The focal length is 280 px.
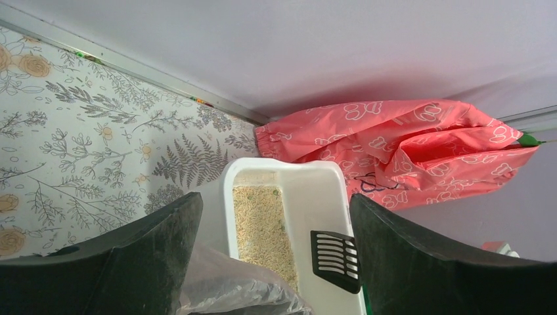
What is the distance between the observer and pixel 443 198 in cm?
72.5

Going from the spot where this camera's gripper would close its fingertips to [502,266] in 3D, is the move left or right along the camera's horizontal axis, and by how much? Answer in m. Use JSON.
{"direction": "right", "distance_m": 0.041}

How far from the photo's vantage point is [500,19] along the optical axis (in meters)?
0.389

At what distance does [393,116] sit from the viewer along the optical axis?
485 millimetres

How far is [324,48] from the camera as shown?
0.434 m

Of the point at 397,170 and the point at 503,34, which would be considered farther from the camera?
the point at 397,170

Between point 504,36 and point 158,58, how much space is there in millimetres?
537

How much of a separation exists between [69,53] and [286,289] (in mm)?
398

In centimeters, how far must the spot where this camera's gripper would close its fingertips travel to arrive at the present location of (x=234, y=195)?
37.6

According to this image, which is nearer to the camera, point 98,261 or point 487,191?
point 98,261

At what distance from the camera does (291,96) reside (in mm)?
581

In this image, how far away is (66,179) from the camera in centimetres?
33.4

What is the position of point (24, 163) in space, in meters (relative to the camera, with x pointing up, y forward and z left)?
(-0.003, 0.307, 0.281)

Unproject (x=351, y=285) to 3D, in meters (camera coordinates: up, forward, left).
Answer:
(-0.223, 0.499, -0.126)

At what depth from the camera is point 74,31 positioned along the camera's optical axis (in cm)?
37.5

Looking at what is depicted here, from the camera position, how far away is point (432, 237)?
0.086 metres

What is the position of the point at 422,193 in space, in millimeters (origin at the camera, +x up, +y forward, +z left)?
(-86, 721, -365)

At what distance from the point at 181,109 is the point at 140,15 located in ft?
0.522

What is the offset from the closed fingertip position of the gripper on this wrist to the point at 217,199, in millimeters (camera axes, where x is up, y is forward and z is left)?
(-31, 208, 77)

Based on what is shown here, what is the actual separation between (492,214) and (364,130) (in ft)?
1.570

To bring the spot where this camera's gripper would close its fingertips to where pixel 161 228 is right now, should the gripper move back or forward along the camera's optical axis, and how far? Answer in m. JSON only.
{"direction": "back", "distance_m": 0.052}

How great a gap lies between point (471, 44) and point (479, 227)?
0.519 metres

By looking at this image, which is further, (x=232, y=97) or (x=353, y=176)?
(x=353, y=176)

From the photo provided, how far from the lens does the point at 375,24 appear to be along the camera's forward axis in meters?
0.388

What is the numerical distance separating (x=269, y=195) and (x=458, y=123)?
0.373 m

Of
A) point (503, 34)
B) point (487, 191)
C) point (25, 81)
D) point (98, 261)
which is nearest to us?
point (98, 261)

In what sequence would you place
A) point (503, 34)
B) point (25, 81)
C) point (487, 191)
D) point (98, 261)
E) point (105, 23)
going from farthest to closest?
point (487, 191)
point (503, 34)
point (105, 23)
point (25, 81)
point (98, 261)
